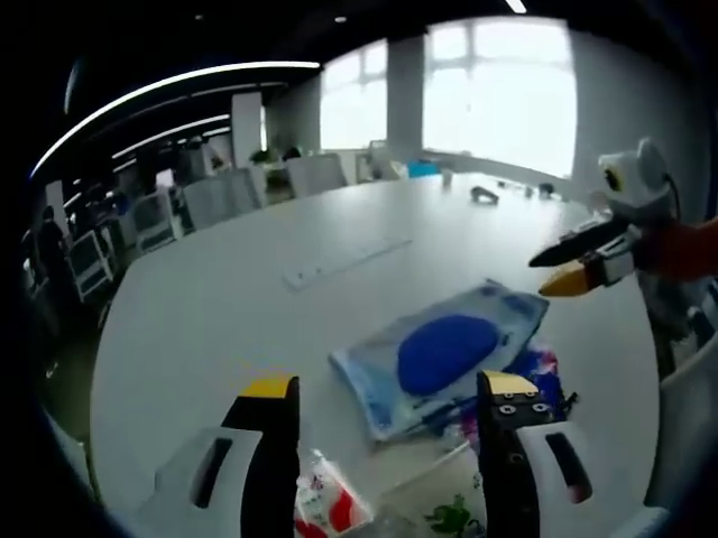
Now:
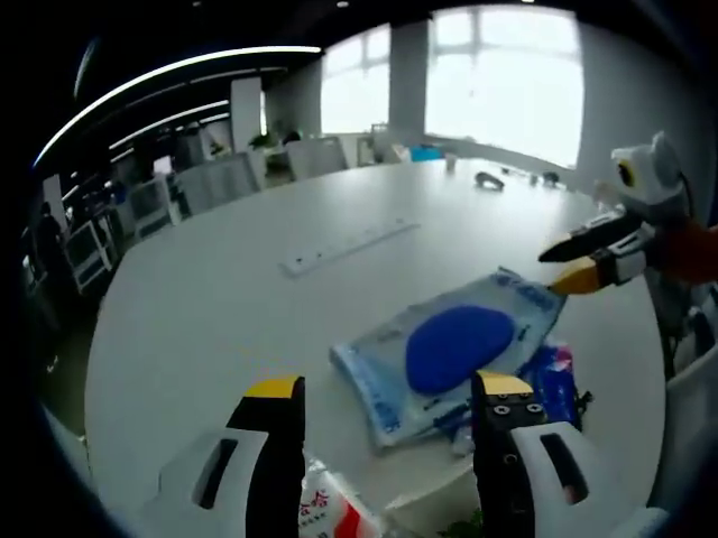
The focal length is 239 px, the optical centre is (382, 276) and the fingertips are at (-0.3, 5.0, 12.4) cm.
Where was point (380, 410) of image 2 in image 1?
[374, 409]
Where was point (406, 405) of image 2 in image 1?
[398, 404]
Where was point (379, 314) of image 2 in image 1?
[374, 324]
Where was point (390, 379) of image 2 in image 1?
[384, 382]
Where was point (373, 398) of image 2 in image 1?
[368, 399]
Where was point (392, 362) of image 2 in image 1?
[385, 367]
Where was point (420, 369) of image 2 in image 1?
[411, 372]
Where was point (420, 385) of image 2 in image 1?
[410, 386]
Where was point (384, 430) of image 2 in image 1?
[377, 427]
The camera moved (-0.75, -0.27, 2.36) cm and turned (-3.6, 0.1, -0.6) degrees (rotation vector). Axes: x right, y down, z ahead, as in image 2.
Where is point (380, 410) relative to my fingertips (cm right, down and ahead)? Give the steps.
In image 1: (374, 409)
Lens distortion: large, but it mostly cancels out here
With the camera's turn undone = (374, 409) rotated by (3.6, -0.1, 0.6) degrees = (373, 390)
Disparity in y = 390 - 410 = -20 px
Pixels from centre = 390 - 276 = 114 px
Depth = (focal length * move down - pixels from centre * move ahead) / disparity = (239 * (-0.27) - 114 * 2.36) / (-20) = (-64.53 - 269.04) / (-20) = -333.57 / (-20) = 16.7 cm
Right of the camera: about -0.1 cm
Down from the camera: about 10.6 cm
From the fingertips = (right, down, depth) - fingertips = (-0.1, 10.6, 16.7) - (-0.3, 5.0, 12.4) = (0.2, 5.6, 4.3) cm
Is that point where the fingertips would close? no
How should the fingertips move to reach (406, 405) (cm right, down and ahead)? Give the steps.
In image 1: (398, 404)
Lens distortion: large, but it mostly cancels out here
With the camera's turn undone = (398, 404) rotated by (3.6, -0.1, 0.6) degrees = (396, 385)
Disparity in y = 385 - 405 = -20 px
Pixels from centre = 385 - 276 = 109 px
Depth = (focal length * move down - pixels from centre * move ahead) / disparity = (239 * (-0.27) - 109 * 2.36) / (-20) = (-64.53 - 257.24) / (-20) = -321.77 / (-20) = 16.1 cm
Right of the camera: about 1.9 cm
Down from the camera: about 9.7 cm
From the fingertips = (right, down, depth) - fingertips = (1.9, 9.7, 16.1) - (-0.3, 5.0, 12.4) = (2.2, 4.7, 3.7) cm
Is that point where the fingertips would close? no
